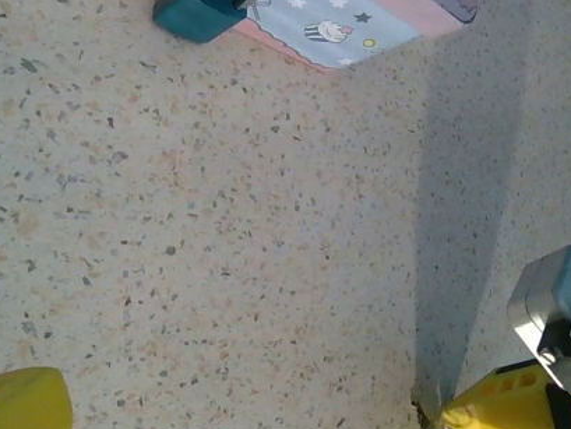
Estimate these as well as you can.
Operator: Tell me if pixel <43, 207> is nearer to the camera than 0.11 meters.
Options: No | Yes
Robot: No
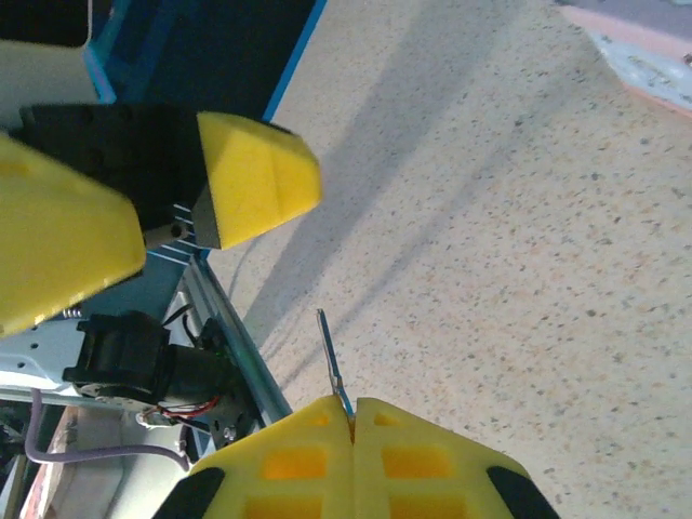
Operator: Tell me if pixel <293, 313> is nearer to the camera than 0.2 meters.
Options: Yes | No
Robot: No
